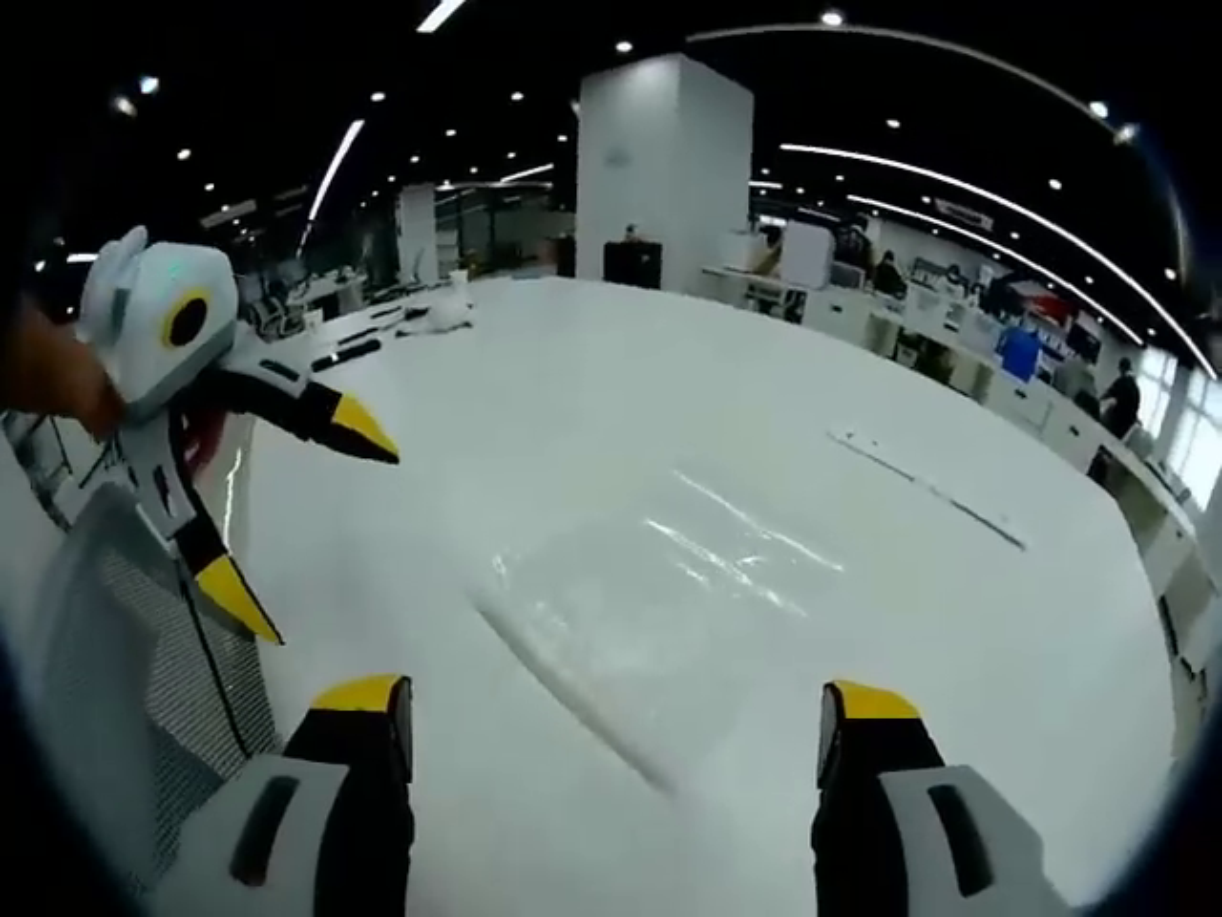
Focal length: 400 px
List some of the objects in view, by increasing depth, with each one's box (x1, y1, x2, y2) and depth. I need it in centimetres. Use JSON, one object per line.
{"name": "clear plastic bag", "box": [477, 470, 842, 789], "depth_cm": 23.2}
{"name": "white cabinet", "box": [802, 288, 871, 346], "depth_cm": 177.5}

